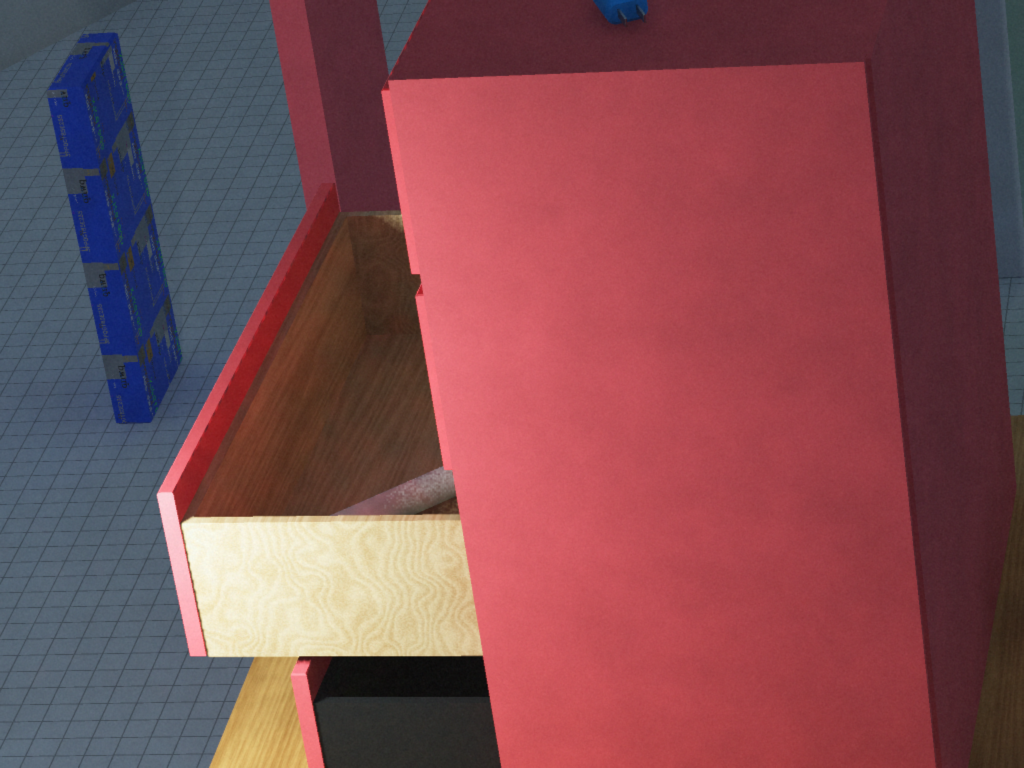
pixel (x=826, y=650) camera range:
274 centimeters
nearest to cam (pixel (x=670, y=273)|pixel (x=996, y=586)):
Pixel (x=670, y=273)
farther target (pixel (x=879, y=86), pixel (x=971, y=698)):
Pixel (x=971, y=698)
